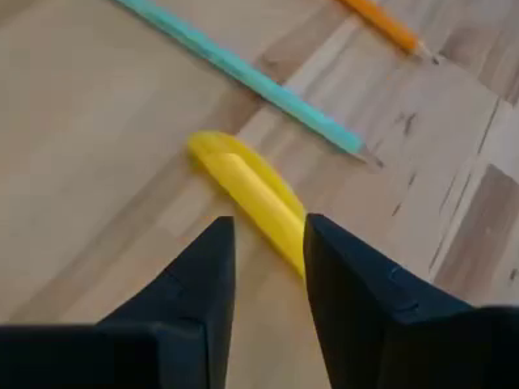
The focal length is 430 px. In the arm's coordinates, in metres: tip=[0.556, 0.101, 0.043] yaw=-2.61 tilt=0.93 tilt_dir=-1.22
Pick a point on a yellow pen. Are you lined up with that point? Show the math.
Yellow pen: at (252, 190)
Where the gripper would land if lowered vertically: (236, 268)
Gap right in the image ≈ 0.003 m
Gap up in the image ≈ 0.024 m
Image right, in the arm's axes = (cos(yaw), sin(yaw)) = (cos(-2.61), sin(-2.61)) = (-0.862, -0.507)
Image up, in the arm's axes = (-sin(yaw), cos(yaw)) = (0.507, -0.862)
Move = gap right × image right + gap up × image up = 0.003 × (-0.862, -0.507) + 0.024 × (0.507, -0.862) = (0.010, -0.022) m
Target = tip + move = (0.556, 0.101) + (0.010, -0.022) = (0.566, 0.079) m
Length of the move = √(0.010² + (-0.022)²) = 0.024 m
Lined up (within 0.02 m)? 0.024 ≥ 0.02, so no
